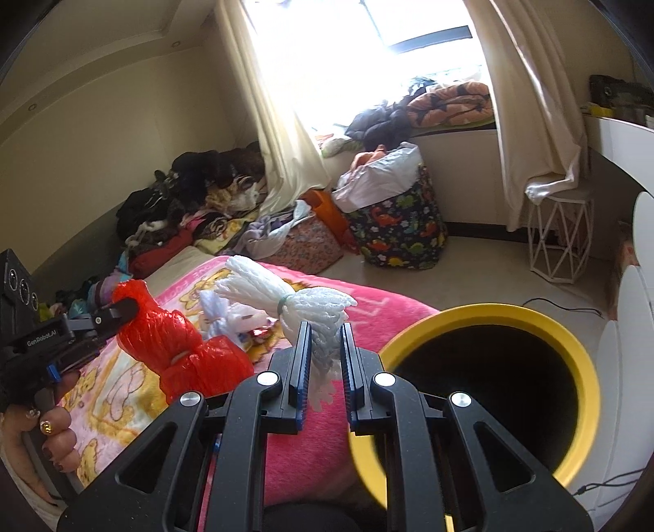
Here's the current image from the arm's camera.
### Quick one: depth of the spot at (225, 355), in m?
It's 0.157 metres away.

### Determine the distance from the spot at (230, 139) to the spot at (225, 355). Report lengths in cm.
281.0 centimetres

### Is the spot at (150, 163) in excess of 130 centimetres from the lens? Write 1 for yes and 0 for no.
1

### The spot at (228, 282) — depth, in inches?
The camera is 7.4 inches from the spot at (228, 282).

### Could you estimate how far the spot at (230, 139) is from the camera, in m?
2.344 metres, roughly.

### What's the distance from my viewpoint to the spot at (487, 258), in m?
Roughly 1.131 metres from the viewpoint.

